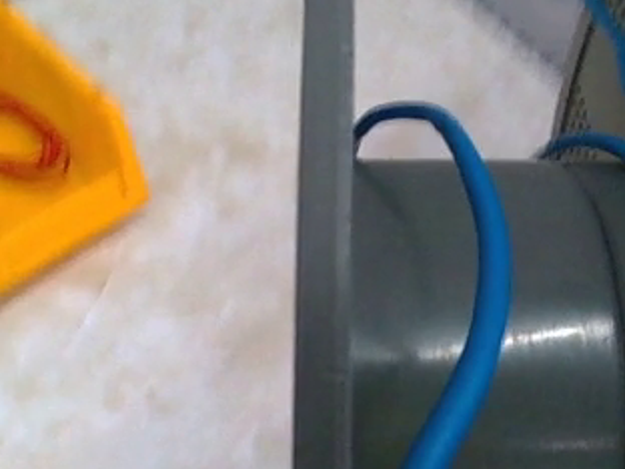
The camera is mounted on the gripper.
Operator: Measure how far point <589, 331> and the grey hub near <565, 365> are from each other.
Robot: Approx. 6 mm.
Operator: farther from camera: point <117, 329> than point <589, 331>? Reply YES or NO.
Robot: YES.
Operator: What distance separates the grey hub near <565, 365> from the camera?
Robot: Approx. 109 mm.
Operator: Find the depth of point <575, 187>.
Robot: Approx. 128 mm.
